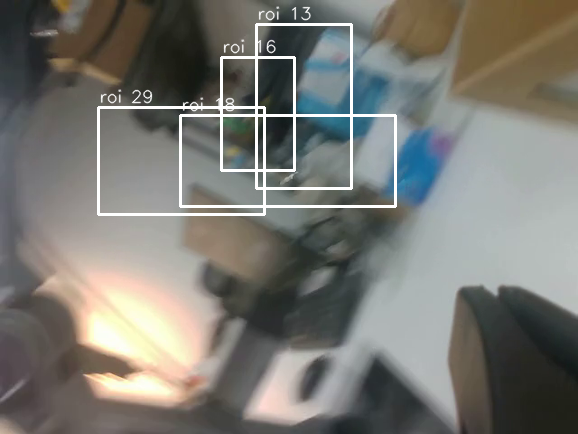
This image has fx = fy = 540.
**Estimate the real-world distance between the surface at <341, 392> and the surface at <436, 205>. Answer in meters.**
0.381 metres

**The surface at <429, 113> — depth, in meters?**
1.303 metres

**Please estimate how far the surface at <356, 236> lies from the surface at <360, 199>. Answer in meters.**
0.088 metres

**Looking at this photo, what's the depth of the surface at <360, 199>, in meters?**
1.200 metres

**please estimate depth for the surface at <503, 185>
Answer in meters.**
0.759 metres

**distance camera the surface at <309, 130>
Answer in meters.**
2.003 metres

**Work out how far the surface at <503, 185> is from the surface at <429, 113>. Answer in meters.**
0.585 metres

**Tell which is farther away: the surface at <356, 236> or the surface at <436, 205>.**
The surface at <356, 236>

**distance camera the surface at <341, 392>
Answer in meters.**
1.009 metres

